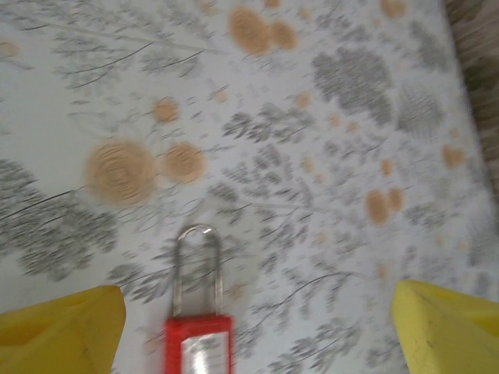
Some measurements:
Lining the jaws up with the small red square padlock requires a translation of 3.3 centimetres to the left and 8.3 centimetres down.
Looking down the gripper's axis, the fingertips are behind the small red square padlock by 4.8 centimetres.
